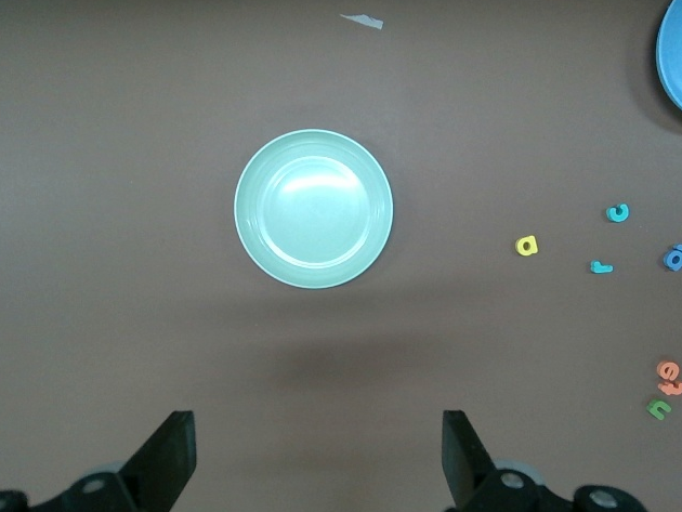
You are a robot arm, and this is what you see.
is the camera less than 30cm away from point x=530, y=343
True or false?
false
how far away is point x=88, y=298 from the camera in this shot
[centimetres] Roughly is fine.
56cm
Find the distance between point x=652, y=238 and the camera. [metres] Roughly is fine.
0.55m
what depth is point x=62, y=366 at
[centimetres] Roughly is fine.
57cm
